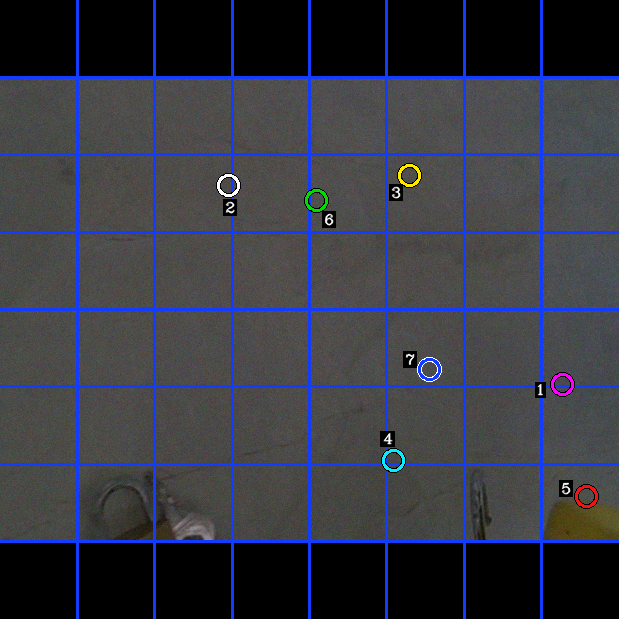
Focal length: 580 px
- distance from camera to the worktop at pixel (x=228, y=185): 22.3 centimeters
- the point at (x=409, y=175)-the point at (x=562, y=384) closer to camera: The point at (x=409, y=175)
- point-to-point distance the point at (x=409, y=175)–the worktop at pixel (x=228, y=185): 12.2 centimeters
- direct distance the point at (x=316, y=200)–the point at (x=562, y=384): 23.0 centimeters
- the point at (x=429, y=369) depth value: 29.2 centimeters
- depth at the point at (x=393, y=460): 26.2 centimeters
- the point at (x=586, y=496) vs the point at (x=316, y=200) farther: The point at (x=586, y=496)
